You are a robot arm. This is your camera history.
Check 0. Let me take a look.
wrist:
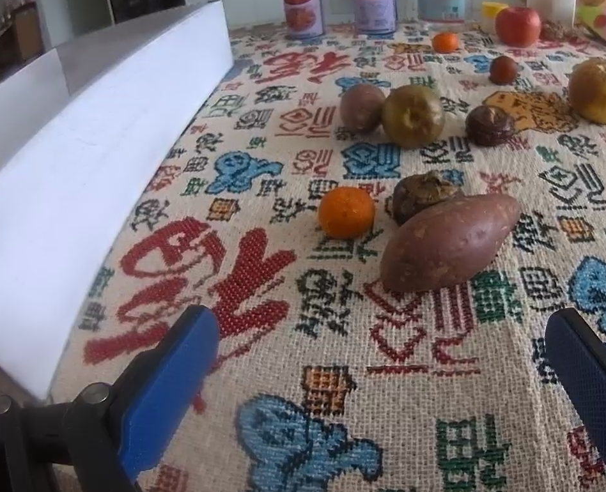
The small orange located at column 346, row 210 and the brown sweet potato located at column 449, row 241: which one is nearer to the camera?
It's the brown sweet potato.
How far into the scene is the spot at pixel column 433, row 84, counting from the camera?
370 mm.
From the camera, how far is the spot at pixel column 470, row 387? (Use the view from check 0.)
It's roughly 150 mm from the lens.
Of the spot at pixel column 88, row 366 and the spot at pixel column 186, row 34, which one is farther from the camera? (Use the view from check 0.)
The spot at pixel column 186, row 34 is deeper.
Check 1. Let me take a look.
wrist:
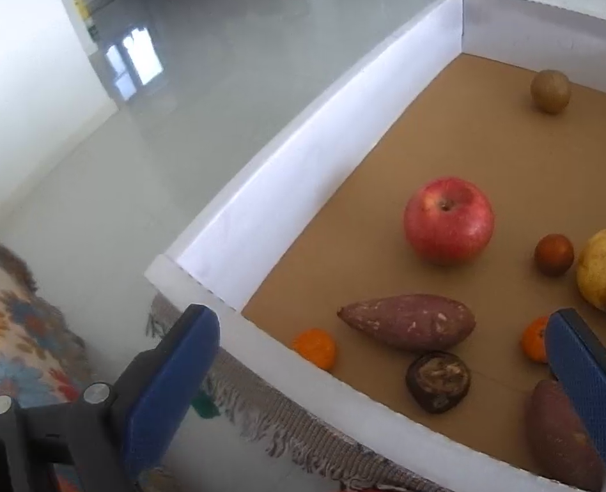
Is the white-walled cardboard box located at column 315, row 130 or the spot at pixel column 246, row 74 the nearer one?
Going with the white-walled cardboard box located at column 315, row 130.
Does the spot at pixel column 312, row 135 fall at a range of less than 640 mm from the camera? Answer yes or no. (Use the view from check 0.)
yes
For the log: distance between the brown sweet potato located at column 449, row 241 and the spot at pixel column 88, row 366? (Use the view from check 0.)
Roughly 202 mm.
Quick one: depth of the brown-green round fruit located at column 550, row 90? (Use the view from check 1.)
It's roughly 320 mm from the lens.
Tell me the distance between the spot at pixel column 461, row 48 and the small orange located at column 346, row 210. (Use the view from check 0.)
Just about 393 mm.
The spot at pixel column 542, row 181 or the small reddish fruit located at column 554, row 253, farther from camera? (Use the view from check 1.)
The spot at pixel column 542, row 181 is more distant.
